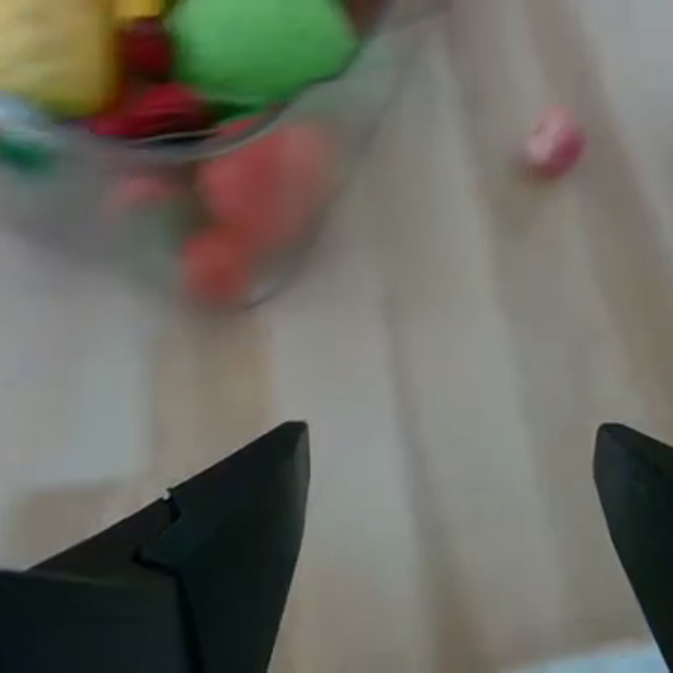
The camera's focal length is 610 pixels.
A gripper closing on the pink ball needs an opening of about 23 millimeters.
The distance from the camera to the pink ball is 250 millimeters.
